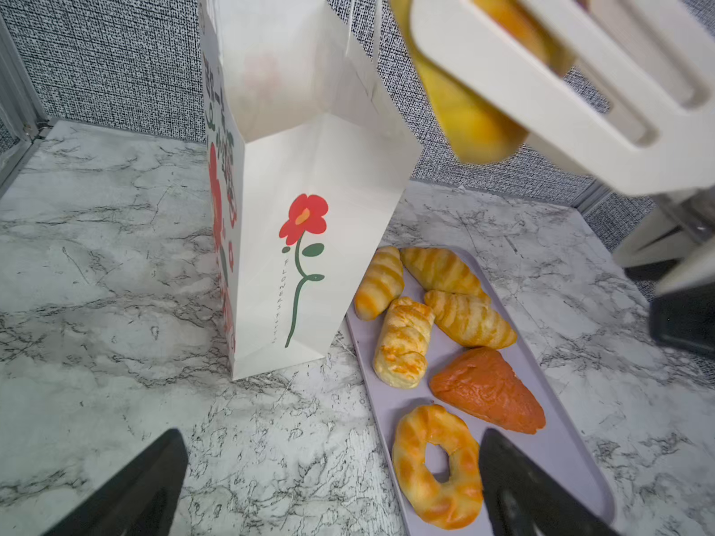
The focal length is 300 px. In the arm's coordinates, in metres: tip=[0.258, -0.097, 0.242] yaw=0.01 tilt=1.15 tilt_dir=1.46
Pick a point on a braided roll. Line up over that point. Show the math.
Braided roll: at (403, 344)
Spot straight below the gripper: (259, 500)
Error right in the image ≈ 0.145 m
Error up in the image ≈ 0.140 m
Image right, in the arm's axes = (cos(yaw), sin(yaw)) = (cos(0.01), sin(0.01)) = (1.000, 0.010)
Image up, in the arm's axes = (-sin(yaw), cos(yaw)) = (-0.010, 1.000)
Move = error right * image right + error up * image up = 0.145 * (1.000, 0.010) + 0.140 * (-0.010, 1.000) = (0.144, 0.141) m
Target = tip + move = (0.258, -0.097) + (0.144, 0.141) = (0.402, 0.044) m
Length of the move = sqrt(0.144^2 + 0.141^2) = 0.202 m
Lined up before the move (within 0.02 m)? 0.202 >= 0.02, so no
